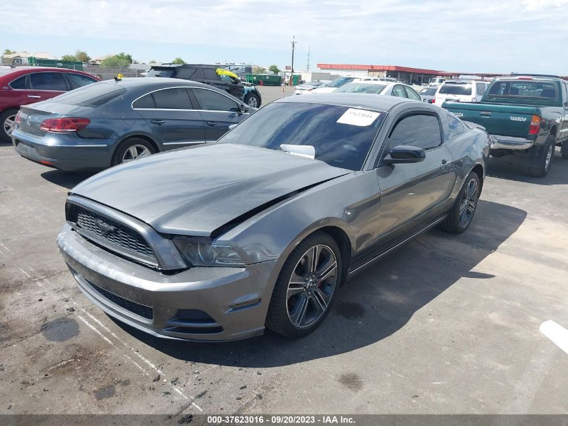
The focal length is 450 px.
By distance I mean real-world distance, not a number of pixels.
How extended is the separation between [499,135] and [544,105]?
2.23 metres

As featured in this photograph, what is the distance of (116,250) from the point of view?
2.83m

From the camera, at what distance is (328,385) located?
107 inches

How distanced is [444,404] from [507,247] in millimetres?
3197

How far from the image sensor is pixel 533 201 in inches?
288

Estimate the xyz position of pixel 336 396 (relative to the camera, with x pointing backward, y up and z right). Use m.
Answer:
(-2.63, -1.08, 0.31)

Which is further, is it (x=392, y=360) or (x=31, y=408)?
(x=392, y=360)

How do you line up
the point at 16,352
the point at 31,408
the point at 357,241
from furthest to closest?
1. the point at 357,241
2. the point at 16,352
3. the point at 31,408

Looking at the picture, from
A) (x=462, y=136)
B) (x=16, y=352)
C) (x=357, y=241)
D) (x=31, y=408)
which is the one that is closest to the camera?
(x=31, y=408)

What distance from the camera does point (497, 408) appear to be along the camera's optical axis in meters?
2.60

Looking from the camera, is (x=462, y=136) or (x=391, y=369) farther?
(x=462, y=136)

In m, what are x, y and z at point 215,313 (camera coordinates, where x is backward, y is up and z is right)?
(-2.60, -0.58, -0.40)

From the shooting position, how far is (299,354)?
3010 millimetres

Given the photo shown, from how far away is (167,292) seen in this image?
2514 millimetres

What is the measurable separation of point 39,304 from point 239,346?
1633mm

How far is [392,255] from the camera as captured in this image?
187 inches

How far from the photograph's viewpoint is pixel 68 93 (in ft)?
22.7

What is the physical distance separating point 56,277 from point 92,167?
2.65 m

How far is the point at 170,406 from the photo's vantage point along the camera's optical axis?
8.17ft

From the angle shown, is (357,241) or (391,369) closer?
(391,369)

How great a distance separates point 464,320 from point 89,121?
17.1 feet

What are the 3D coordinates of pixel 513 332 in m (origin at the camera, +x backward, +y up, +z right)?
(-3.42, -0.91, 1.76)

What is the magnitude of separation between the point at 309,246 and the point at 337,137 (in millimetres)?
1257
